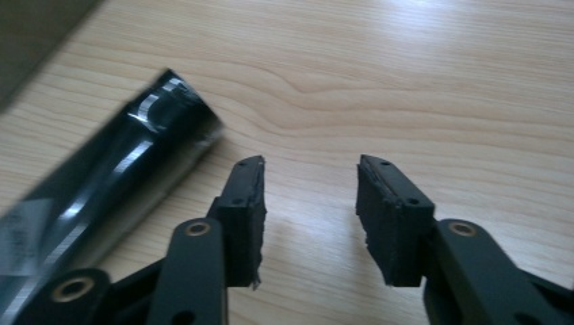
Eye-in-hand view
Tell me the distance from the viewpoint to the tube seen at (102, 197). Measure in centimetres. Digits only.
11.3

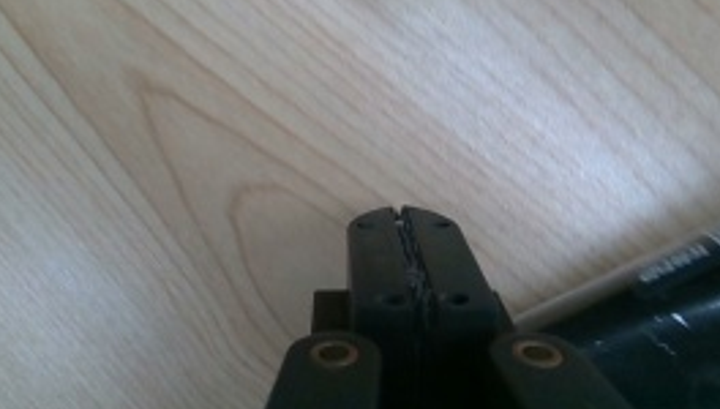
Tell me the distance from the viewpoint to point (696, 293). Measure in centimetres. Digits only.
8.2

